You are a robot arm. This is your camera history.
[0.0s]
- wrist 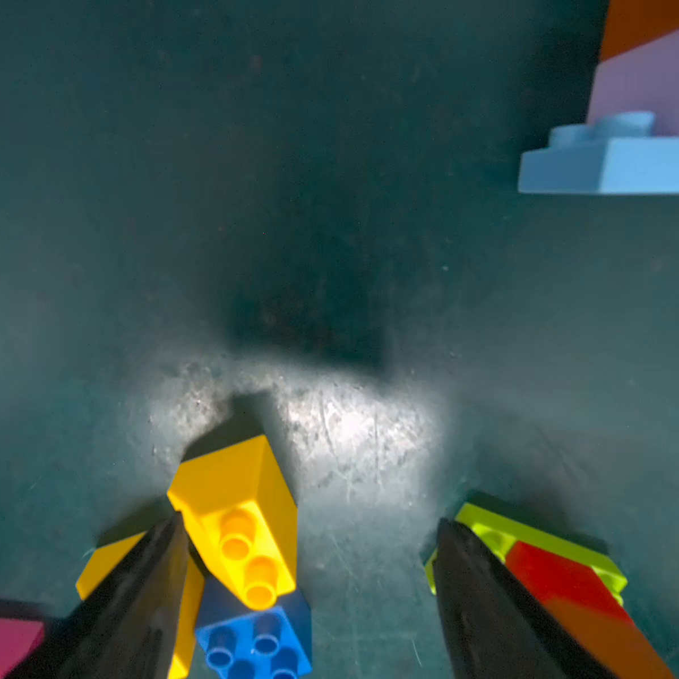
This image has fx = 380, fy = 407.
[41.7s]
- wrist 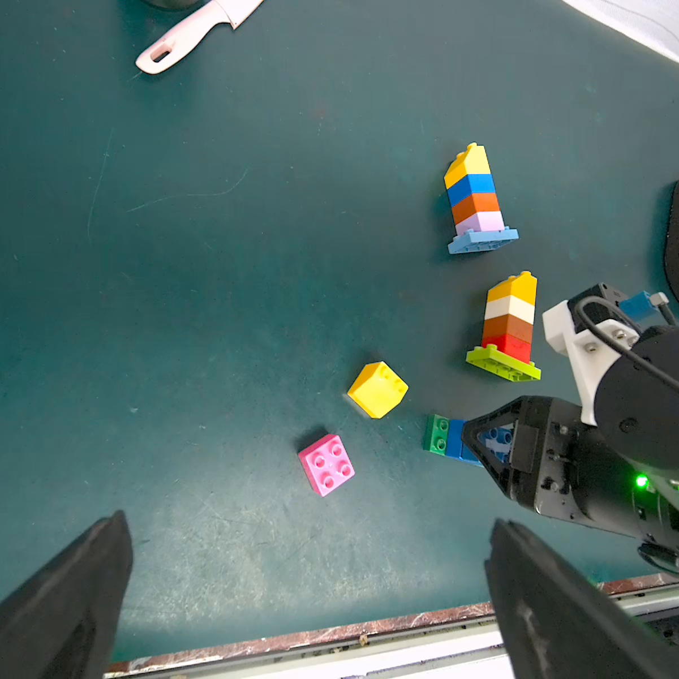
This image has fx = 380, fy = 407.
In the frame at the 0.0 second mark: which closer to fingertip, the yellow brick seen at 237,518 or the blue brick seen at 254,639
yellow brick
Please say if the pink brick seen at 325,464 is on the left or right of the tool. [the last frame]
right
